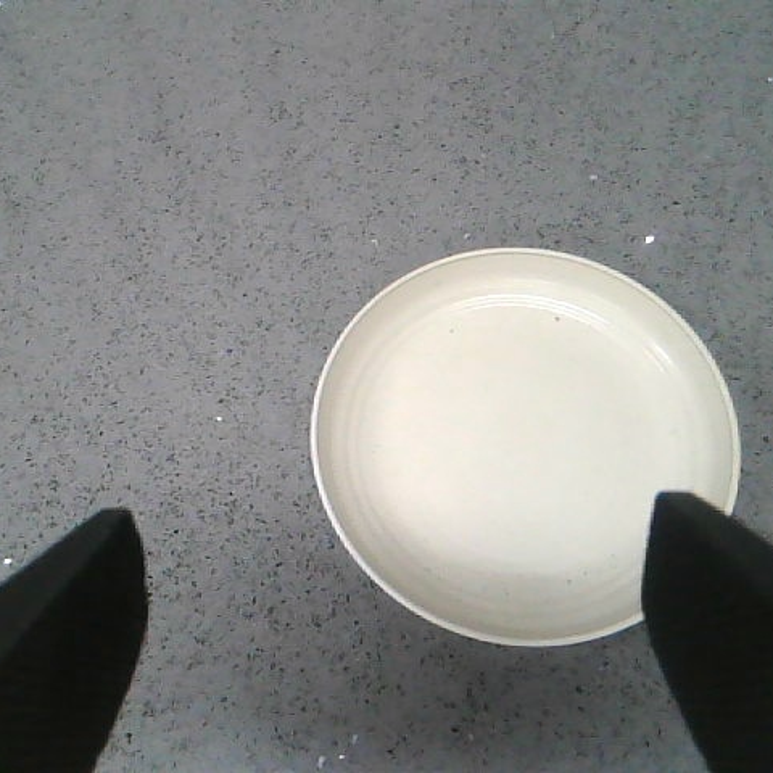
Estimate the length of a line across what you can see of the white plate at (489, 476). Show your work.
Physical span: about 19.1 cm
Edge pixels: (393, 594), (645, 288)
Span in pixels = sqrt((645 - 393)^2 + (594 - 288)^2) = 396 px
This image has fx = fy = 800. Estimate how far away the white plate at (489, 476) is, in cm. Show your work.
Distance from the camera = focal length * physical span / span in pixels = 800 * 19.1 / 396 = 38.6 cm
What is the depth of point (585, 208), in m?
0.455
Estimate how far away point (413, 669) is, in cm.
34.8
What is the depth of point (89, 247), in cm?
46.5
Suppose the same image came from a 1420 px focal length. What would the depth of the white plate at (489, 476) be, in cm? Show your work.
Distance from the camera = focal length * physical span / span in pixels = 1420 * 19.1 / 396 = 68.5 cm
